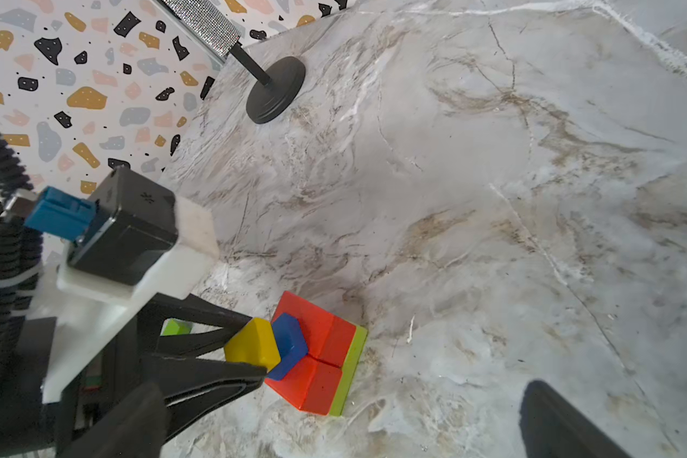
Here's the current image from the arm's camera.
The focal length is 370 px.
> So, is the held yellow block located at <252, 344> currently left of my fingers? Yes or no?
Yes.
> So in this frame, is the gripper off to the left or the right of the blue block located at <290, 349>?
right
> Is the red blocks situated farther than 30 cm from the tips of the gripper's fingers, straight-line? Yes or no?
No.
